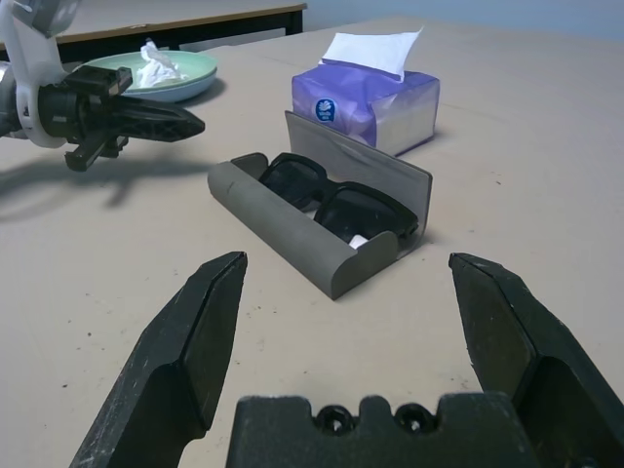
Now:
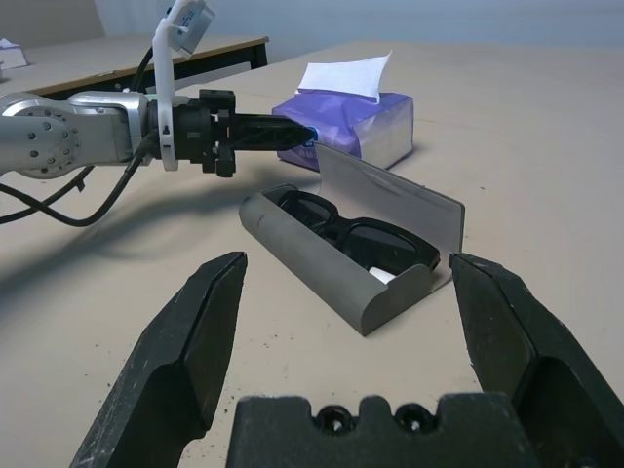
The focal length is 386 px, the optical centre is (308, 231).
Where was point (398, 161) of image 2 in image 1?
[416, 145]
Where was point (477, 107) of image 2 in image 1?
[510, 97]
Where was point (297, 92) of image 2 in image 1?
[321, 62]
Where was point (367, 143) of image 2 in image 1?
[384, 123]
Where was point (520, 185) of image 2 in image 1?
[539, 184]
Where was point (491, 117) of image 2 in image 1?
[523, 109]
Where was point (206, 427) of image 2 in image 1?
on the gripper
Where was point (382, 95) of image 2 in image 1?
[408, 73]
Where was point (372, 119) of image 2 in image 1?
[393, 98]
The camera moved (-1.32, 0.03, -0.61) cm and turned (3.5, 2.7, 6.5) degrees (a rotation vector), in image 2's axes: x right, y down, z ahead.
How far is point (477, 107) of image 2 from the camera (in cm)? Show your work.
In image 1: (510, 97)
Lens distortion: small
Corrected for the turn = (510, 97) rotated by (-3.5, -2.7, -6.5) degrees = (469, 106)
Disparity in x = 469 − 477 = -8 px, too small to triangulate
Estimated depth ≈ 54.4 cm
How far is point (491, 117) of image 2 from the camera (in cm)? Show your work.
In image 1: (523, 109)
Lens distortion: small
Corrected for the turn = (523, 109) rotated by (-3.5, -2.7, -6.5) degrees = (483, 116)
Disparity in x = 483 − 491 = -8 px, too small to triangulate
Estimated depth ≈ 50.2 cm
